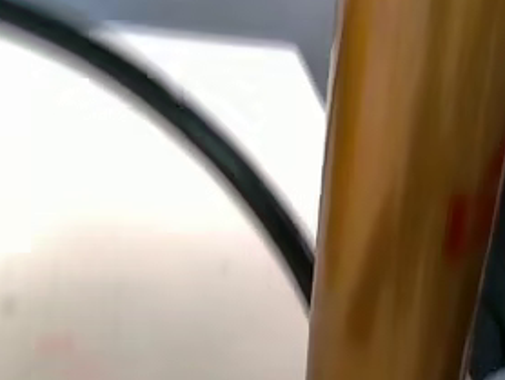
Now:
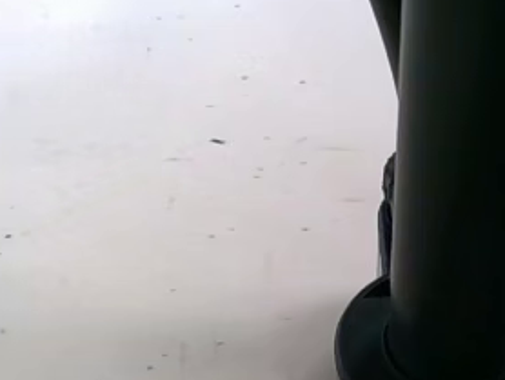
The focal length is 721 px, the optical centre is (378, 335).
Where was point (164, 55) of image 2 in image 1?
[209, 239]
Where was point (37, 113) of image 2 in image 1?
[142, 257]
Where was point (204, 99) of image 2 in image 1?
[230, 262]
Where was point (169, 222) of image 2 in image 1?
[214, 311]
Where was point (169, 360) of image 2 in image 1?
[216, 361]
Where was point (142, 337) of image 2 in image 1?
[203, 351]
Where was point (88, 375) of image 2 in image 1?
[178, 361]
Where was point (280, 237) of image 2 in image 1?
[268, 323]
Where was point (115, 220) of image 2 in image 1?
[187, 307]
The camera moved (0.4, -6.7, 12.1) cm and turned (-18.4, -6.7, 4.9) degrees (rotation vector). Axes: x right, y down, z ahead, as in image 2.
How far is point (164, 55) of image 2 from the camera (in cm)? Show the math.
Same point in image 1: (209, 239)
Lens distortion: small
Corrected for the turn = (209, 239) rotated by (18.4, 6.7, -4.9) degrees = (266, 2)
Shift in x = 266 - 164 = 102 px
Pixels from centre = 266 - 378 = -112 px
Depth = (focal length * move right - pixels from centre * move ahead) / shift = (721 * 0.4 - (-112) * 12.1) / 102 = (288.4 - (-1355.2)) / 102 = 1643.6 / 102 = 16.1 cm
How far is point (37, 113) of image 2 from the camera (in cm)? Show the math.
Same point in image 1: (142, 257)
Lens distortion: small
Corrected for the turn = (142, 257) rotated by (18.4, 6.7, -4.9) degrees = (200, 31)
Shift in x = 200 - 37 = 163 px
Pixels from centre = 200 - 378 = -178 px
Depth = (focal length * move right - pixels from centre * move ahead) / shift = (721 * 0.4 - (-178) * 12.1) / 163 = (288.4 - (-2153.8)) / 163 = 2442.2 / 163 = 15.0 cm
